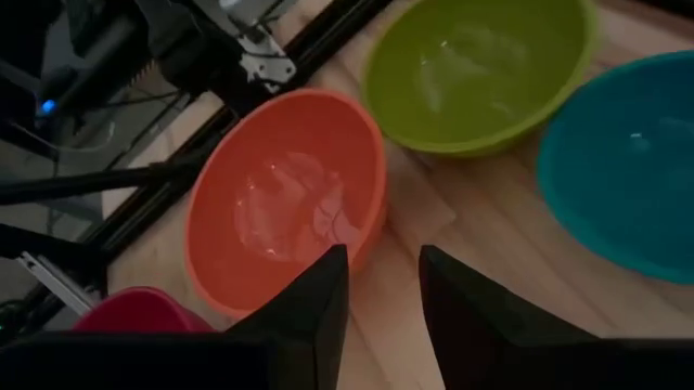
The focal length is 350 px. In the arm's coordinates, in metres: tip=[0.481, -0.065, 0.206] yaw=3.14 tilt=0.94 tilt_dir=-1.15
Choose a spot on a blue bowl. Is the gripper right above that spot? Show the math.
Blue bowl: pixel (615, 173)
Where the gripper would land: (497, 328)
Offset right in the image ≈ 0.105 m
Offset up in the image ≈ 0.100 m
Image right, in the arm's axes = (cos(yaw), sin(yaw)) = (cos(3.14), sin(3.14)) = (-1.000, 0.002)
Image up, in the arm's axes = (-sin(yaw), cos(yaw)) = (-0.002, -1.000)
Move = offset right × image right + offset up × image up = 0.105 × (-1.000, 0.002) + 0.100 × (-0.002, -1.000) = (-0.105, -0.100) m
New position = tip + move = (0.481, -0.065) + (-0.105, -0.100) = (0.376, -0.165) m
Distance to move = √((-0.105)² + (-0.100)²) = 0.145 m
Lined up (within 0.02 m)? 0.145 ≥ 0.02, so no
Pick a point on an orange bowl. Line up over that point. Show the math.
Orange bowl: pixel (287, 200)
Where the gripper would land: (497, 328)
Offset right in the image ≈ -0.197 m
Offset up in the image ≈ 0.146 m
Image right, in the arm's axes = (cos(yaw), sin(yaw)) = (cos(3.14), sin(3.14)) = (-1.000, 0.002)
Image up, in the arm's axes = (-sin(yaw), cos(yaw)) = (-0.002, -1.000)
Move = offset right × image right + offset up × image up = -0.197 × (-1.000, 0.002) + 0.146 × (-0.002, -1.000) = (0.197, -0.146) m
New position = tip + move = (0.481, -0.065) + (0.197, -0.146) = (0.678, -0.211) m
Distance to move = √(0.197² + (-0.146)²) = 0.245 m
Already lined up (within 0.02 m)? 0.245 ≥ 0.02, so no
